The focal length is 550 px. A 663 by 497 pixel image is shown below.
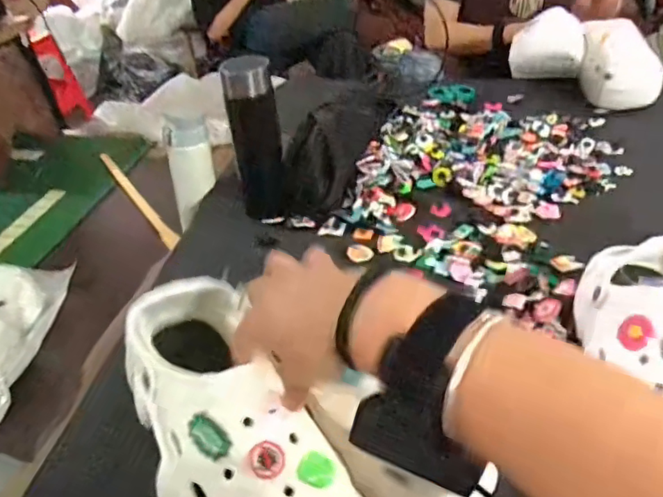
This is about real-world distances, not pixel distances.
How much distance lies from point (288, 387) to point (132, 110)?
3.602ft

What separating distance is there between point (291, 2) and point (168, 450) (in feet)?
7.541

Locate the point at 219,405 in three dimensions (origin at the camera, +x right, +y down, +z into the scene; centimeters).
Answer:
(-7.8, 10.9, 38.1)

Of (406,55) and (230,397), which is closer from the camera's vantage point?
(230,397)

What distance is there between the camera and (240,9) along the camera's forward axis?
2.262 meters

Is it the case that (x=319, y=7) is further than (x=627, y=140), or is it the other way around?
(x=319, y=7)

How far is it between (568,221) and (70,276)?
69.6 cm

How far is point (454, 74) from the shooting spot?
3.945ft

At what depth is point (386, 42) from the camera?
8.279 feet

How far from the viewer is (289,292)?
39.5cm

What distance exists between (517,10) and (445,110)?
0.415 m

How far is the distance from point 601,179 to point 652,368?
1.337 ft

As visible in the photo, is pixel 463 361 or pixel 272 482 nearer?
pixel 463 361

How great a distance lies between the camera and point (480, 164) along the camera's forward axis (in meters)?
0.788

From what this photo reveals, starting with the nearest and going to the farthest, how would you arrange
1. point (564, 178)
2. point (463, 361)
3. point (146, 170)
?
1. point (463, 361)
2. point (564, 178)
3. point (146, 170)

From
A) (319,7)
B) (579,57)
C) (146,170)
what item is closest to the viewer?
(579,57)

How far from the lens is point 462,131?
868 millimetres

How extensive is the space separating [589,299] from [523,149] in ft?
1.229

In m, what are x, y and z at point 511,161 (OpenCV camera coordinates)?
(0.261, -0.126, 0.800)

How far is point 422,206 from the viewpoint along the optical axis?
74.1cm

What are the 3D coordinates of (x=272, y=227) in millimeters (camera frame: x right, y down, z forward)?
(-80, -28, 740)

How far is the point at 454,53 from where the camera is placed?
1.186 metres

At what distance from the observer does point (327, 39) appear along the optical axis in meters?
2.510
